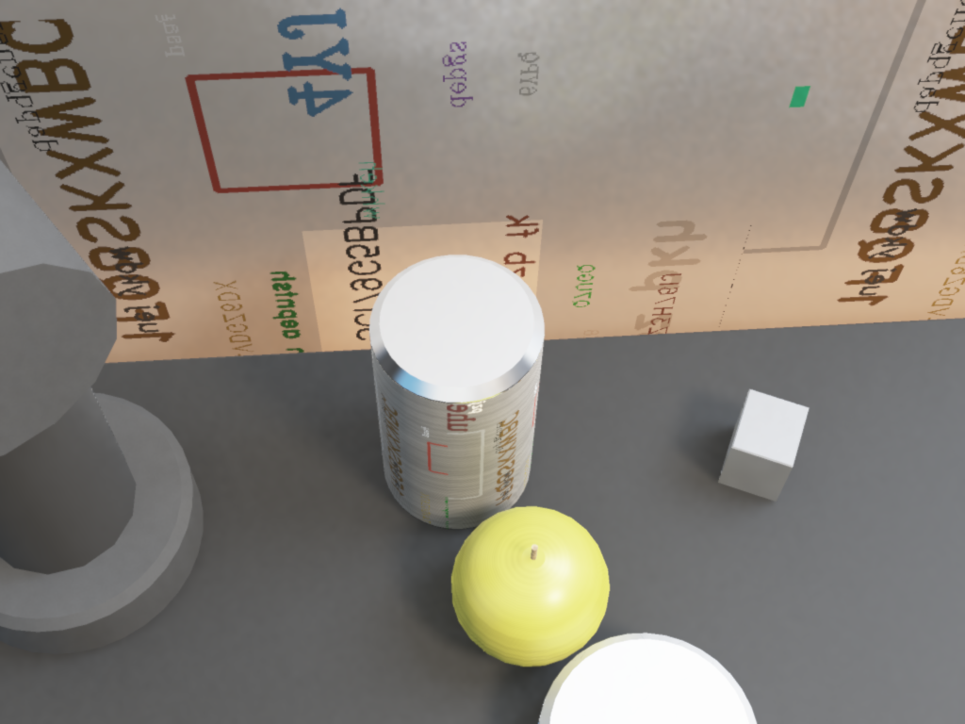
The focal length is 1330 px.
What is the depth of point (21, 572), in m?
0.535
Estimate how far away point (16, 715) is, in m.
0.540
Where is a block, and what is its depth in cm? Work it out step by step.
Location: (763, 445)
Opposite edges: (749, 492), (778, 399)
Span in the image = sqrt((778 - 749)^2 + (492 - 399)^2) = 97 px
Physical span: about 4.5 cm
Depth = focal length * physical span / span in the image = 1330 * 4.5 / 97 = 61.7 cm
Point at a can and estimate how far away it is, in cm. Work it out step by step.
Location: (456, 387)
Opposite edges: (376, 392), (537, 392)
Span in the image = 537 - 376 = 161 px
Physical span: about 6.2 cm
Depth = focal length * physical span / span in the image = 1330 * 6.2 / 161 = 51.2 cm
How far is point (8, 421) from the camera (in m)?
0.414
